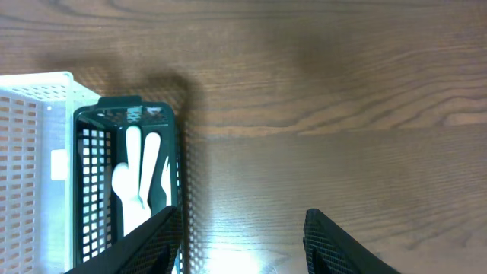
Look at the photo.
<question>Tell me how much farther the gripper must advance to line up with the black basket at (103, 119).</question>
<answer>Approximately 23.7 centimeters.</answer>
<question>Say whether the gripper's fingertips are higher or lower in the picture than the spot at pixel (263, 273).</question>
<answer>The gripper's fingertips are higher in the picture.</answer>
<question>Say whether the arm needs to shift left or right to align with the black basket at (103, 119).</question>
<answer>Should be left.</answer>
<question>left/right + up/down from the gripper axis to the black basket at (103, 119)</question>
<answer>Shift 18.6 centimeters left and 4.6 centimeters down.</answer>
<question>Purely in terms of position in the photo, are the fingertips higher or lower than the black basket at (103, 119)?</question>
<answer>The fingertips are lower in the photo.</answer>
